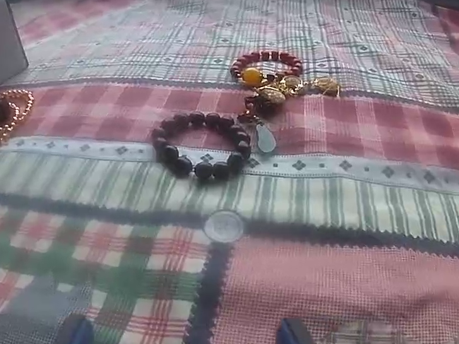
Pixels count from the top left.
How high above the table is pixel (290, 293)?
0.0 inches
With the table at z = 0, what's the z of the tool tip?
2.2 inches
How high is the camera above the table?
7.0 inches
